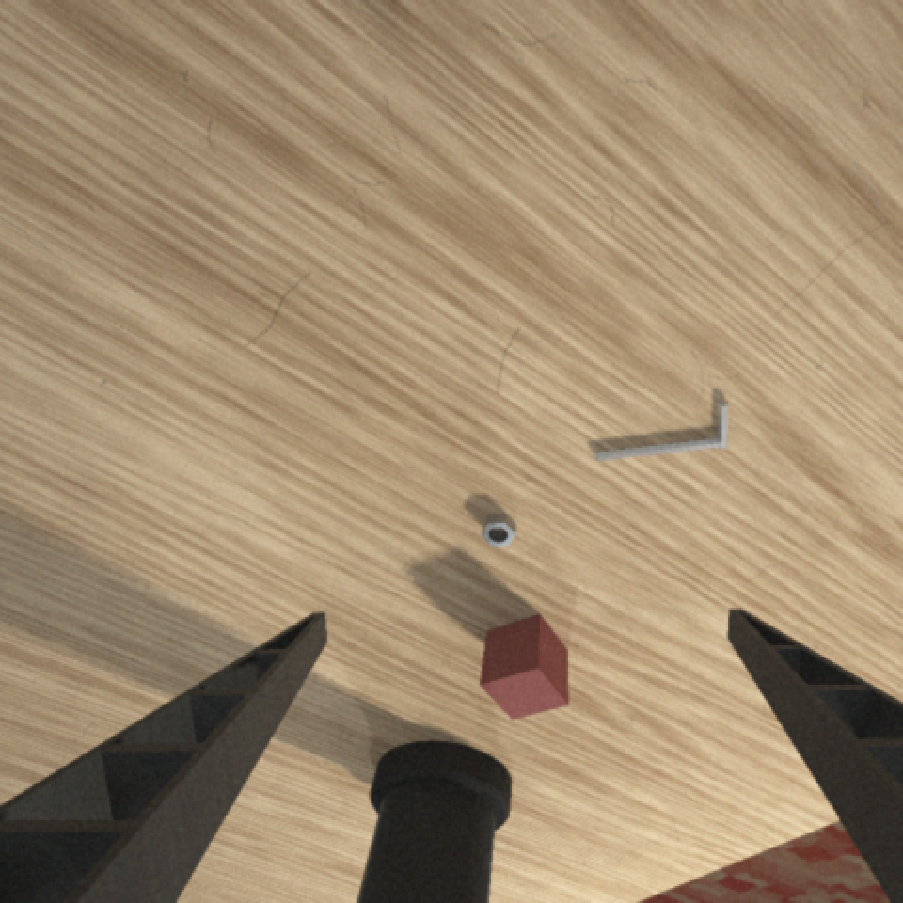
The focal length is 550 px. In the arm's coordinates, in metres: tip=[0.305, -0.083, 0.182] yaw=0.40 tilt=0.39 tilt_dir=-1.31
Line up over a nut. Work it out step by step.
Nut: at (503, 523)
Going straight down, the gripper lands at: (536, 453)
Gap right in the image: about -0.014 m
Gap up in the image: about -0.031 m
Image right, in the arm's axes = (cos(yaw), sin(yaw)) = (cos(0.40), sin(0.40)) = (0.921, 0.389)
Image up, in the arm's axes = (-sin(yaw), cos(yaw)) = (-0.389, 0.921)
Move = gap right * image right + gap up * image up = -0.014 * (0.921, 0.389) + (-0.031) * (-0.389, 0.921) = (-0.001, -0.034) m
New position = tip + move = (0.305, -0.083) + (-0.001, -0.034) = (0.304, -0.117) m
Distance to move = sqrt((-0.001)^2 + (-0.034)^2) = 0.034 m
Lined up before moving (within 0.02 m)? 0.034 >= 0.02, so no
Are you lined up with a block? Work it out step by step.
Block: at (525, 668)
Going straight down, the gripper lands at: (536, 453)
Gap right in the image: about -0.004 m
Gap up in the image: about -0.096 m
Image right, in the arm's axes = (cos(yaw), sin(yaw)) = (cos(0.40), sin(0.40)) = (0.921, 0.389)
Image up, in the arm's axes = (-sin(yaw), cos(yaw)) = (-0.389, 0.921)
Move = gap right * image right + gap up * image up = -0.004 * (0.921, 0.389) + (-0.096) * (-0.389, 0.921) = (0.034, -0.090) m
New position = tip + move = (0.305, -0.083) + (0.034, -0.090) = (0.339, -0.173) m
Distance to move = sqrt(0.034^2 + (-0.090)^2) = 0.096 m
Lined up (within 0.02 m)? 0.096 >= 0.02, so no
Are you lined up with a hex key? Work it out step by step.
Hex key: at (678, 446)
Going straight down, the gripper lands at: (536, 453)
Gap right in the image: about 0.054 m
Gap up in the image: about 0.007 m
Image right, in the arm's axes = (cos(yaw), sin(yaw)) = (cos(0.40), sin(0.40)) = (0.921, 0.389)
Image up, in the arm's axes = (-sin(yaw), cos(yaw)) = (-0.389, 0.921)
Move = gap right * image right + gap up * image up = 0.054 * (0.921, 0.389) + 0.007 * (-0.389, 0.921) = (0.047, 0.027) m
New position = tip + move = (0.305, -0.083) + (0.047, 0.027) = (0.352, -0.056) m
Distance to move = sqrt(0.047^2 + 0.027^2) = 0.054 m
Lined up (within 0.02 m)? 0.054 >= 0.02, so no
